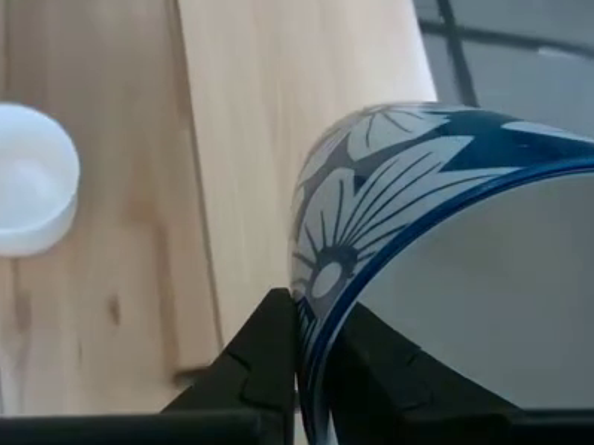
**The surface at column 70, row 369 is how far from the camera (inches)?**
13.9 in from the camera.

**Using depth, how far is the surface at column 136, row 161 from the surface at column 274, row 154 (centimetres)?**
16.9 cm or so.

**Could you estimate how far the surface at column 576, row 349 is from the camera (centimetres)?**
Its depth is about 12.7 cm.

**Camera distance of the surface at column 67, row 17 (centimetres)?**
Depth: 42.9 cm.

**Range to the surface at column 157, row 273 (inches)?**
The camera is 15.8 in from the surface at column 157, row 273.

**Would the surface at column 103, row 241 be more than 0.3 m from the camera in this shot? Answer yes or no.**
Yes

